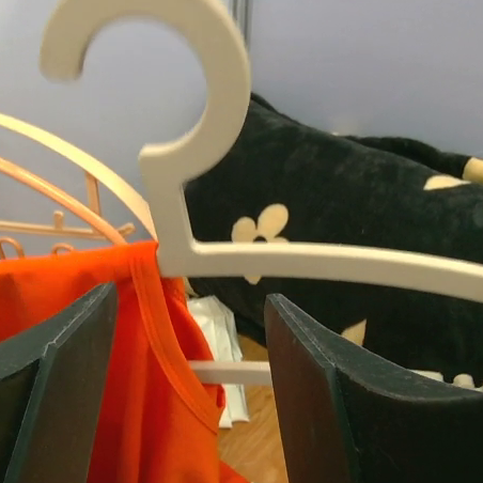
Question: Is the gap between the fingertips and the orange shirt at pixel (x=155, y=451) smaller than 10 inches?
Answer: yes

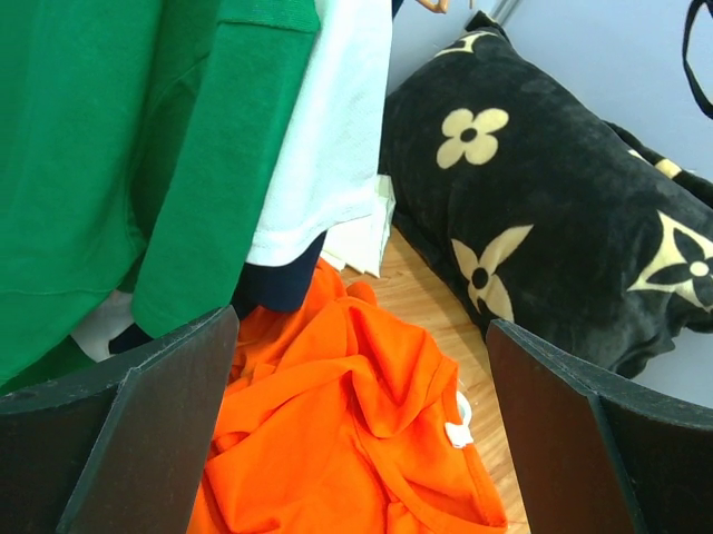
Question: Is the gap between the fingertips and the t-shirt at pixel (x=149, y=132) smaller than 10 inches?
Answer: yes

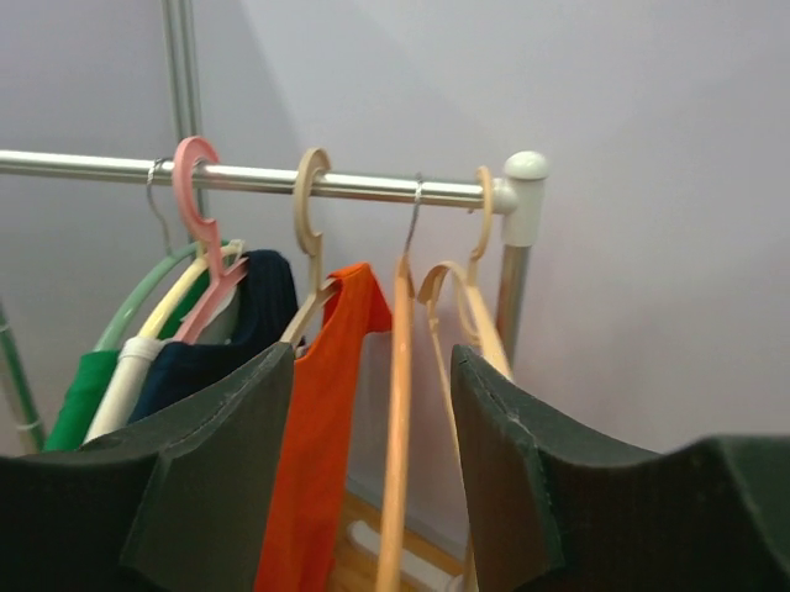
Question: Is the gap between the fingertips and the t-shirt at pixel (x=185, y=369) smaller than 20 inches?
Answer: yes

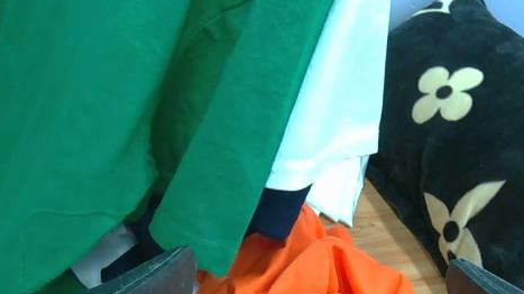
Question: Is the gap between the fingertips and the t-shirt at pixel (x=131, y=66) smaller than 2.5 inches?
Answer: no

